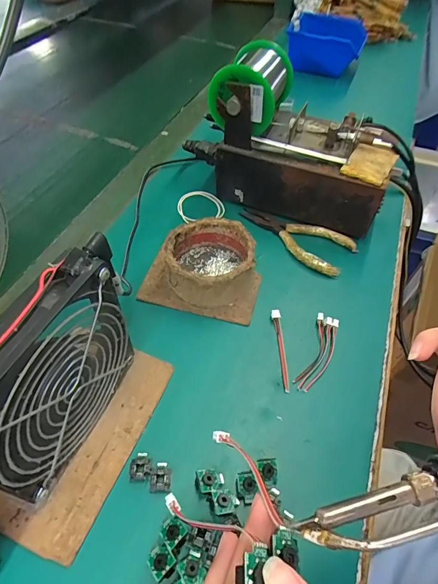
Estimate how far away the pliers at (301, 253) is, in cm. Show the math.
Opposite edges: (240, 213), (357, 252)
Actual size across the line of sight ≈ 13.4 cm
Size in pixels = √((357 - 240)² + (252 - 213)²) = 123 px
Focal length ≈ 370 px
Distance from the camera = focal length × actual size / size in pixels = 370 × 13.4 / 123 = 40.3 cm
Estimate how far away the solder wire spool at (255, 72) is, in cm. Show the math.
Opposite edges: (255, 40), (255, 135)
Actual size across the line of sight ≈ 10.1 cm
Size in pixels = 135 - 40 = 95 px
Distance from the camera = focal length × actual size / size in pixels = 370 × 10.1 / 95 = 39.3 cm
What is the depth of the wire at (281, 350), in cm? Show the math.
Opposite edges: (274, 309), (288, 393)
Actual size across the line of sight ≈ 7.3 cm
Size in pixels = √((288 - 274)² + (393 - 309)²) = 85 px
Distance from the camera = focal length × actual size / size in pixels = 370 × 7.3 / 85 = 31.8 cm
